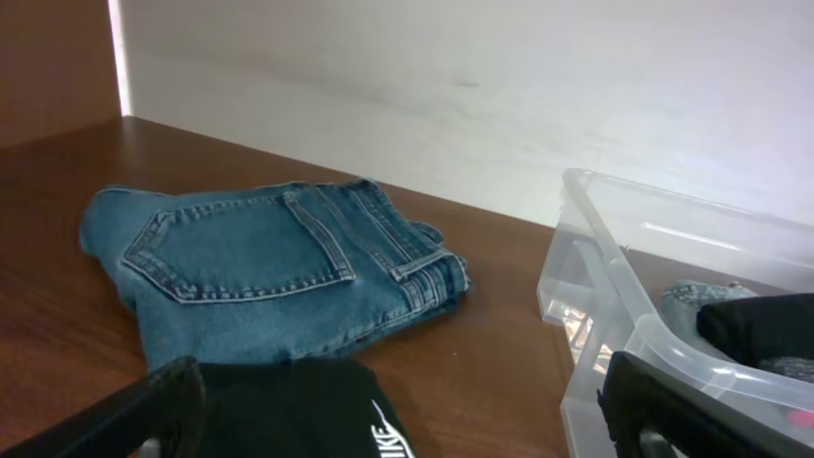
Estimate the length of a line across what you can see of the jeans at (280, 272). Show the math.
Actual size: about 26.5 cm
Edge pixels: (110, 277), (464, 268)
Size in pixels = sqrt((464 - 110)^2 + (277 - 268)^2) = 354 px
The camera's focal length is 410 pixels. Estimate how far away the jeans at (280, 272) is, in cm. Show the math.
Depth = focal length * actual size / size in pixels = 410 * 26.5 / 354 = 30.7 cm
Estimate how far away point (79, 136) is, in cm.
57.2
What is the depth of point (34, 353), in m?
0.27
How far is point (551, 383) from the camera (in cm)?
34.5
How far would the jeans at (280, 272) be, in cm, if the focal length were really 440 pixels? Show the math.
Depth = focal length * actual size / size in pixels = 440 * 26.5 / 354 = 32.9 cm
